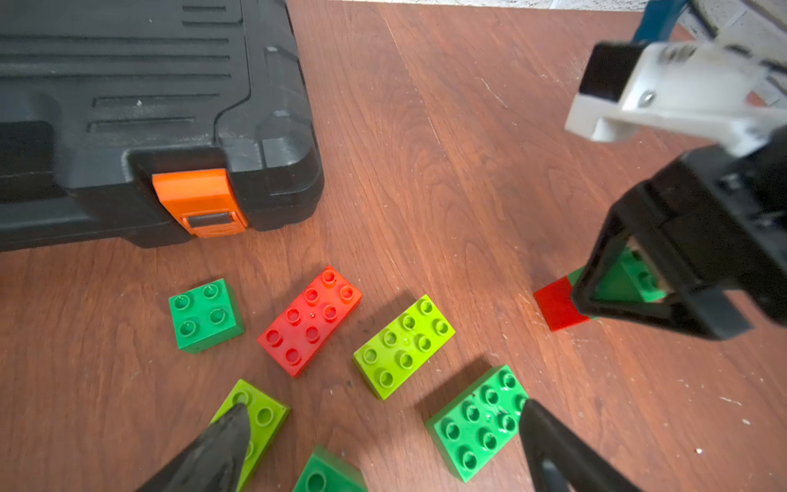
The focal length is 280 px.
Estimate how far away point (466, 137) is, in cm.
29.9
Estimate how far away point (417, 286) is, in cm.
22.0
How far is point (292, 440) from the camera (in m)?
0.166
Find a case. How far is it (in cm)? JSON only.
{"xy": [128, 107], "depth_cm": 14.9}
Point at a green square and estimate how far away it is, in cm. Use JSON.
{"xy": [205, 314], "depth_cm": 17.0}
